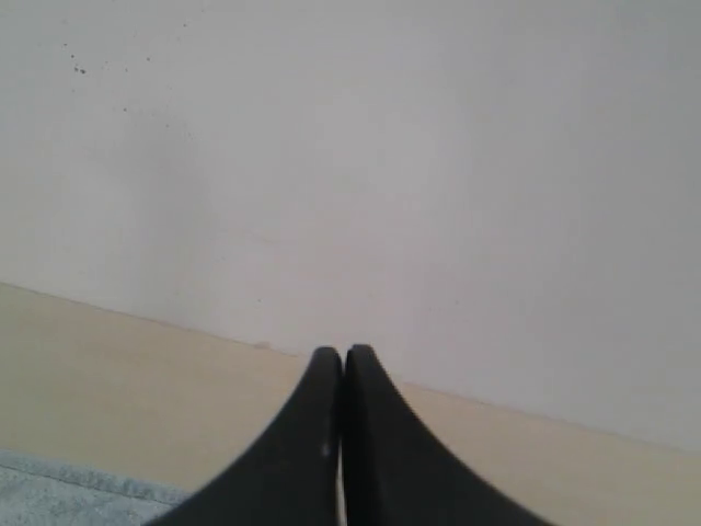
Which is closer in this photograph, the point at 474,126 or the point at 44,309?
the point at 474,126

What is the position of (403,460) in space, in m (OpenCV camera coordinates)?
(0.007, 0.030, 0.073)

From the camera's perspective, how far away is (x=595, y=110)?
56.8cm

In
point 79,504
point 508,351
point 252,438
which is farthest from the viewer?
point 508,351

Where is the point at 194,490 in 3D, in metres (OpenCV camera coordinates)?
(-0.131, 0.212, 0.460)

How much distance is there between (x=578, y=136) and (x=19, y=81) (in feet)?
2.309

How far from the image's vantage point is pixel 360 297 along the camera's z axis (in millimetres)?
694

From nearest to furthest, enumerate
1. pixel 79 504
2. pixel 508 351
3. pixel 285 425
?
1. pixel 285 425
2. pixel 79 504
3. pixel 508 351

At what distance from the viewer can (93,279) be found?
30.74 inches

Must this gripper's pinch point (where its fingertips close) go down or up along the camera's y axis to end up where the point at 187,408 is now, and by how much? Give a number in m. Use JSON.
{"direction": "down", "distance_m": 0.146}

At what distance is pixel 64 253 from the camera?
0.783 metres

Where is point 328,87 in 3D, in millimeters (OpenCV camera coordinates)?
(-25, -179, 635)

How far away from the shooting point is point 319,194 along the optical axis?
26.62 inches

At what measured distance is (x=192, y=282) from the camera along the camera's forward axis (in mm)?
745

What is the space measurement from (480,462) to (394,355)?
180 mm

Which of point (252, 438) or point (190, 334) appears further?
point (190, 334)

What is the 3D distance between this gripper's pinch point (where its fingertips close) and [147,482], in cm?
41.7

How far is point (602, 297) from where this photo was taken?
0.616 meters

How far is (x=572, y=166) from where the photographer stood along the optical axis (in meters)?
0.590

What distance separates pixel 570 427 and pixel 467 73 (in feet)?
1.415

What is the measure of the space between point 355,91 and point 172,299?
383 millimetres

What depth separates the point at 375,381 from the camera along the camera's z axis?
97 mm

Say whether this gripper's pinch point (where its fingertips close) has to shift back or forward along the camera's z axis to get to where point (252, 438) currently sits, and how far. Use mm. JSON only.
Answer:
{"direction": "forward", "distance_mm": 418}

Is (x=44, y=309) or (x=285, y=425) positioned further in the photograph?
(x=44, y=309)

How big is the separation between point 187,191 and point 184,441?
327mm

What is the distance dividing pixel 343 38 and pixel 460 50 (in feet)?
0.434

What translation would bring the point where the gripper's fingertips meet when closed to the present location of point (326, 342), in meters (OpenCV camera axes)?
(-0.029, 0.105, 0.599)
